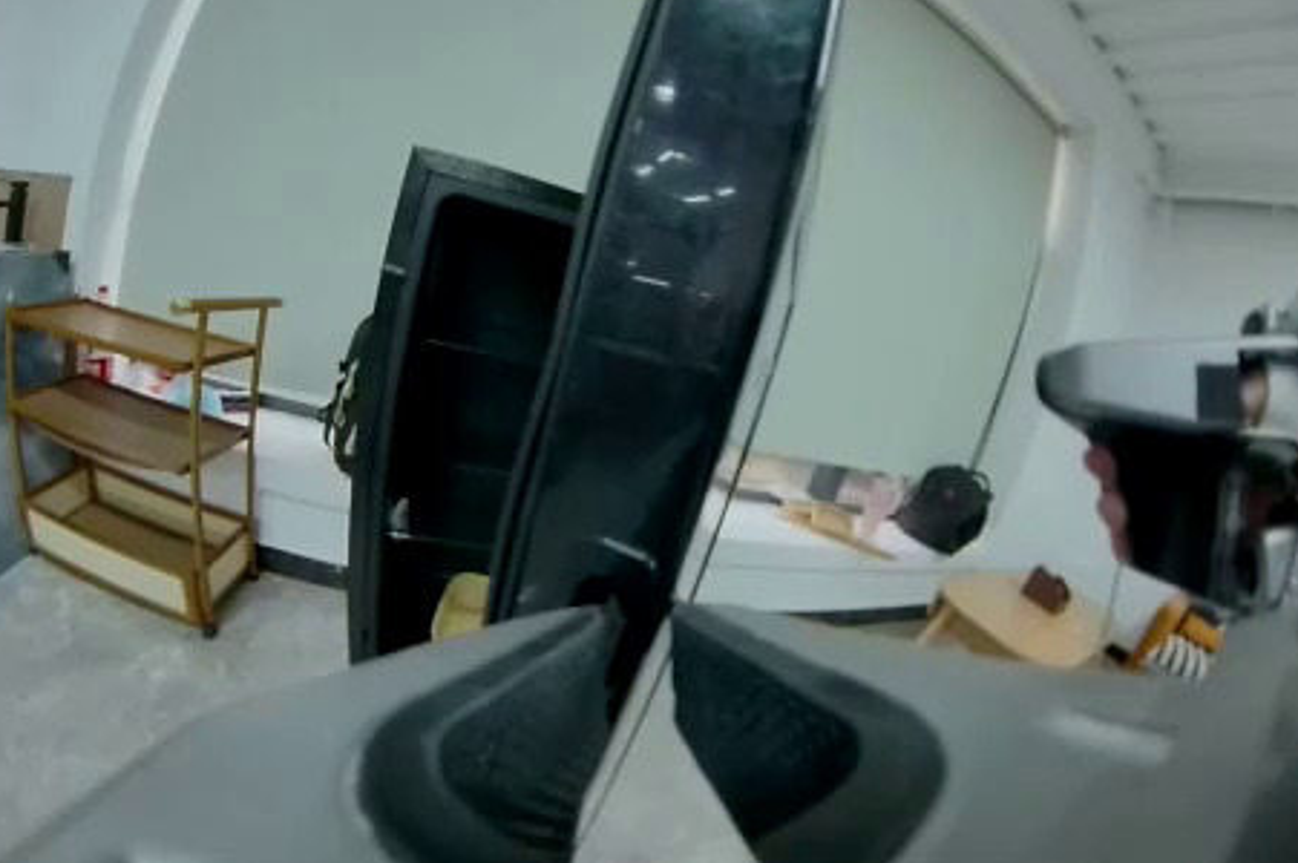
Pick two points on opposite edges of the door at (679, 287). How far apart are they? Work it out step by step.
Real size ≈ 4.4 cm
Opposite edges: (572, 258), (763, 310)
Size in the image = √((763 − 572)² + (310 − 258)²) = 198 px
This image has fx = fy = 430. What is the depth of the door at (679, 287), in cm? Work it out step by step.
Depth = focal length × real size ÷ size in the image = 430 × 4.4 ÷ 198 = 9.6 cm
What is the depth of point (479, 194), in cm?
32.6
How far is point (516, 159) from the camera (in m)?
1.082
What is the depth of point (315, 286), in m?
1.046
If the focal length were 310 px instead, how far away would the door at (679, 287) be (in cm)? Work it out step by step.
Depth = focal length × real size ÷ size in the image = 310 × 4.4 ÷ 198 = 6.9 cm
